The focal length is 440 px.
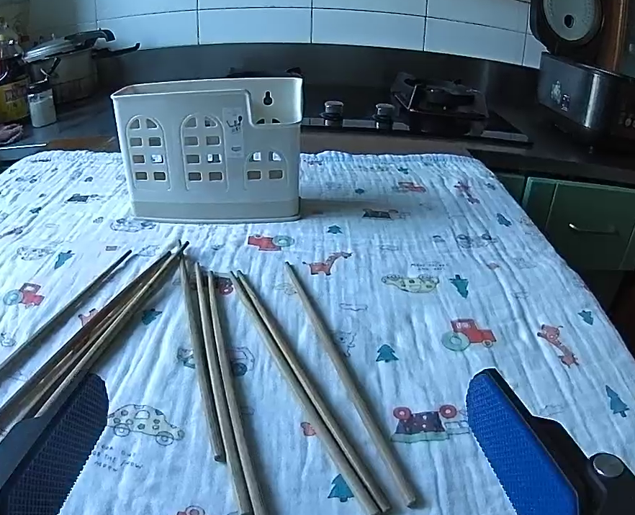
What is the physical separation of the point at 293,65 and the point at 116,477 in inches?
46.70

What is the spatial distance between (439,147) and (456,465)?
0.607m

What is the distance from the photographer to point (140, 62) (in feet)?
3.785

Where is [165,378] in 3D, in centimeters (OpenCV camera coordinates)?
(-10.1, 8.2, 27.8)

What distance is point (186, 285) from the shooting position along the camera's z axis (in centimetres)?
35.3

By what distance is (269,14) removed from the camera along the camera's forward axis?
1126 millimetres

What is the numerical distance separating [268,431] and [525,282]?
0.276 m

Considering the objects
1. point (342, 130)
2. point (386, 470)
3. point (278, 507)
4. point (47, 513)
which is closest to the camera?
point (47, 513)

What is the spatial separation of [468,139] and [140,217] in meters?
0.668

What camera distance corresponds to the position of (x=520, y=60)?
3.892ft

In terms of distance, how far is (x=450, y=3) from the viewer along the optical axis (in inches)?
43.40

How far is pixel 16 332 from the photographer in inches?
11.78

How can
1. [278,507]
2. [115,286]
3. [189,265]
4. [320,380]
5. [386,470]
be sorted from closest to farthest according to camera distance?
[278,507] < [386,470] < [320,380] < [115,286] < [189,265]

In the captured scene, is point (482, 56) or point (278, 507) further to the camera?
point (482, 56)

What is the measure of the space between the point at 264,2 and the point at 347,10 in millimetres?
237

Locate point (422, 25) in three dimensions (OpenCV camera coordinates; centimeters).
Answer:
(31.6, -67.0, 114.2)

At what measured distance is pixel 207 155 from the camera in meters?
0.430

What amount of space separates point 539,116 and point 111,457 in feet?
4.133

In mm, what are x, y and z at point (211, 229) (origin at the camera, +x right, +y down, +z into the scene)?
(-111, -30, 457)

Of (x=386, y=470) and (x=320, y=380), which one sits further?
(x=320, y=380)

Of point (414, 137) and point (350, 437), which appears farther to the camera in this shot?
point (414, 137)

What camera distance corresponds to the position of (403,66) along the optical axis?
3.894ft

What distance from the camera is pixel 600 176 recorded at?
32.16 inches
